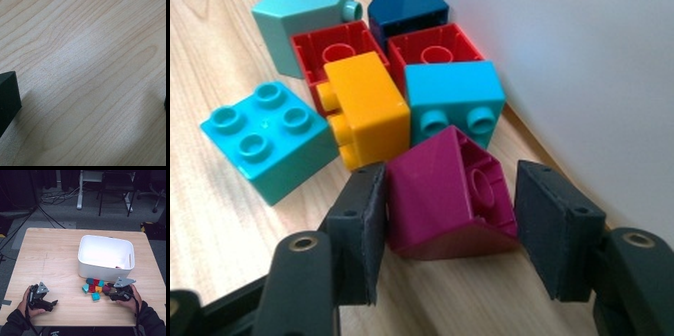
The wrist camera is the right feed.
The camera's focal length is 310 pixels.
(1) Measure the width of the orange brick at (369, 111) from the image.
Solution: Something like 24 millimetres.
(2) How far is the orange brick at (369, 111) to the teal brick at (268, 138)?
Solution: The distance is about 35 millimetres.
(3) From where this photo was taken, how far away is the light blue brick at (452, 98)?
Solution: Roughly 101 millimetres.
